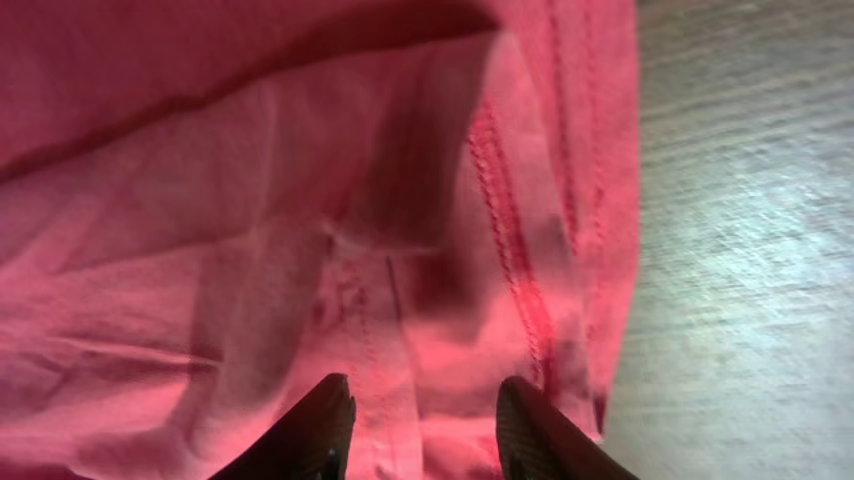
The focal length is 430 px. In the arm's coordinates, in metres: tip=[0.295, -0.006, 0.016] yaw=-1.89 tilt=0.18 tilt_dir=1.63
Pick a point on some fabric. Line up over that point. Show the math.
Fabric: at (318, 180)
Spot straight below the gripper: (437, 329)
Offset right in the picture ≈ -0.030 m
Offset up in the picture ≈ 0.039 m
Picture right, in the arm's axes = (cos(yaw), sin(yaw)) = (cos(-1.89), sin(-1.89)) = (-0.314, -0.949)
Picture up, in the arm's axes = (-sin(yaw), cos(yaw)) = (0.949, -0.314)
Move = offset right × picture right + offset up × picture up = -0.030 × (-0.314, -0.949) + 0.039 × (0.949, -0.314) = (0.046, 0.016) m
Target = tip + move = (0.295, -0.006) + (0.046, 0.016) = (0.341, 0.010) m
Length of the move = √(0.046² + 0.016²) = 0.049 m
Lined up before the move (within 0.02 m)? 0.049 ≥ 0.02, so no
